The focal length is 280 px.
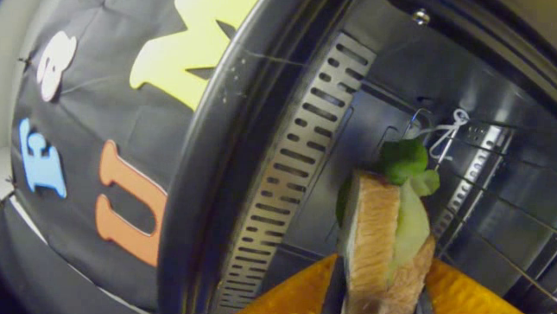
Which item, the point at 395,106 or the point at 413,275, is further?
the point at 395,106

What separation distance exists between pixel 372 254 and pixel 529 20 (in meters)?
0.105

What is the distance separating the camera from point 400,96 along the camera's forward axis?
22.9 centimetres

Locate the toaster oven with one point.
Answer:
(475, 114)

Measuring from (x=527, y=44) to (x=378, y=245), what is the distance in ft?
0.314

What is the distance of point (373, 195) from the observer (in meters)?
0.105

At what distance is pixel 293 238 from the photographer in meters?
0.308

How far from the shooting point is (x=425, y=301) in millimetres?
82

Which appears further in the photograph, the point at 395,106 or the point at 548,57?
the point at 395,106

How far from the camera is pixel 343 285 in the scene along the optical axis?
0.347 feet

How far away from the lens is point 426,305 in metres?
0.079

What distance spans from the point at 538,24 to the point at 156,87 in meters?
0.683

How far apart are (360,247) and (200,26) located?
0.628 metres

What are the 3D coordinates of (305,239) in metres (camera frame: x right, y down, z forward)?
(0.025, 0.105, 0.306)

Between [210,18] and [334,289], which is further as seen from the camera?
[210,18]

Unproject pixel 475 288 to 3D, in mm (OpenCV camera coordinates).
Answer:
(72, 62, 80)

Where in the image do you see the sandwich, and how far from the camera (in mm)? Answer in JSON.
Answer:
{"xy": [381, 261], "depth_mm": 97}

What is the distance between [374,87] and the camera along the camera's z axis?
234 millimetres

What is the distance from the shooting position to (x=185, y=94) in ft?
1.905
